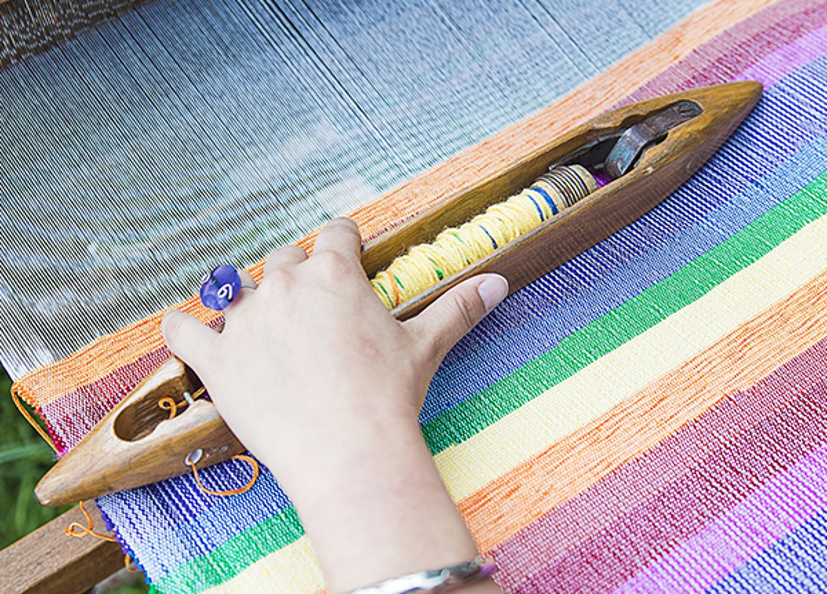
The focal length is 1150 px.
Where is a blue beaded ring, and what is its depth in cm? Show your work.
Position in the image: (221, 287)
Edges: (204, 305), (236, 270)
Apparent span = sqrt((236 - 204)^2 + (305 - 270)^2) = 47 px
Actual span ≈ 1.8 cm
Distance from the camera = focal length * actual span / apparent span = 1150 * 1.8 / 47 = 44.0 cm
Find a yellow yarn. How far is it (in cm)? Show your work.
Position in the image: (478, 234)
Edges: (376, 292), (589, 174)
Apparent span = sqrt((589 - 376)^2 + (292 - 174)^2) = 244 px
Actual span ≈ 10.4 cm
Distance from the camera = focal length * actual span / apparent span = 1150 * 10.4 / 244 = 49.0 cm
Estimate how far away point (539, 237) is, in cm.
49.3
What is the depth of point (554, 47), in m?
0.630
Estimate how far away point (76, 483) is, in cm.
44.0
